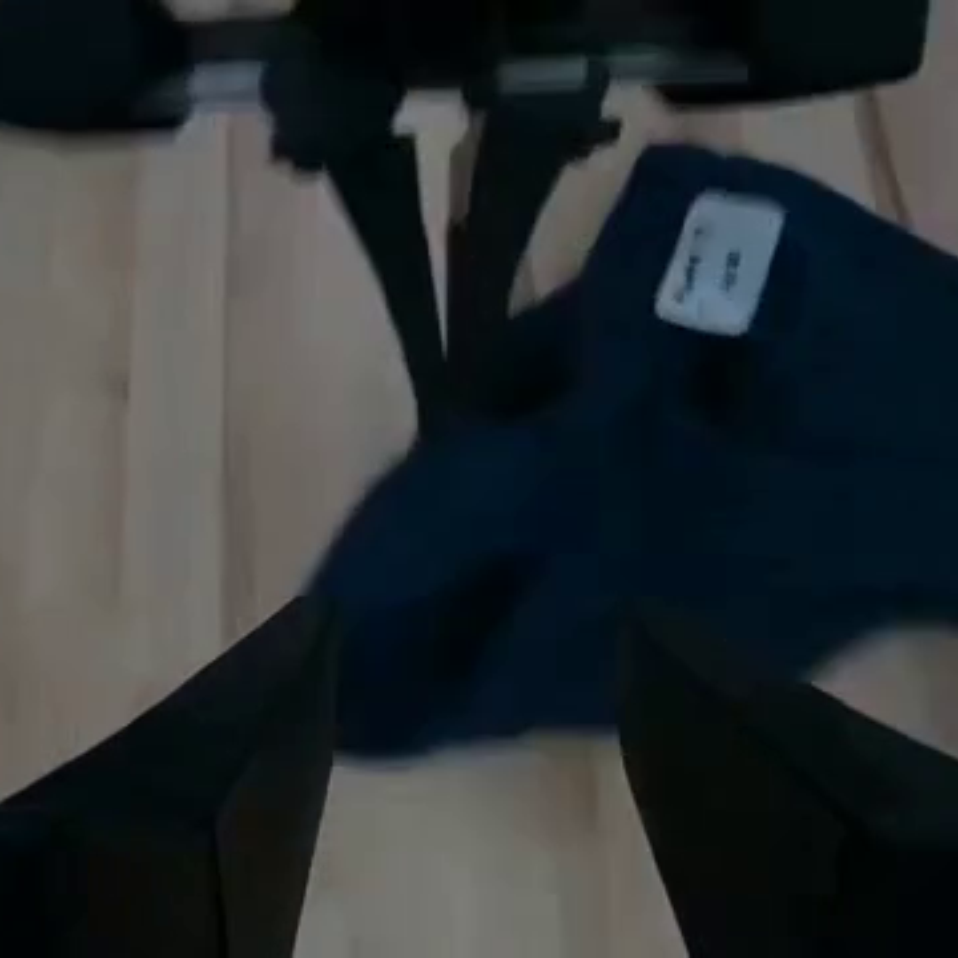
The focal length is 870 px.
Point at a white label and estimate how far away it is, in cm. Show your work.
Pixel: (722, 267)
Endpoints: (678, 247), (768, 277)
Size in pixels = √((768 − 678)² + (277 − 247)²) = 95 px
Real size ≈ 3.5 cm
Depth = focal length × real size / size in pixels = 870 × 3.5 / 95 = 32.1 cm
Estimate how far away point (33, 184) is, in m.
0.434
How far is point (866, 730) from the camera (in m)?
0.069
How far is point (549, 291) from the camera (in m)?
0.353
